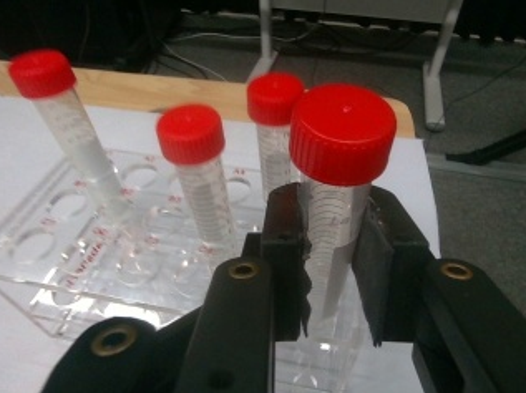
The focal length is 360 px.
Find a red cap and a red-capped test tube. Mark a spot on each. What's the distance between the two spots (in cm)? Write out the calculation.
Red cap: at (40, 72), depth ≈ 13.4 cm
Red-capped test tube: at (274, 90), depth ≈ 12.6 cm
Difference across the image ≈ 8.9 cm
Depth difference = 13.4 - 12.6 = 0.8 cm
Straight-line distance = √(difference across the image² + depth difference²) = √(8.9² + 0.8²) = 8.9 cm
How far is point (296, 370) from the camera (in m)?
0.181
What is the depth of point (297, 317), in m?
0.079
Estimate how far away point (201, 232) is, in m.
0.151
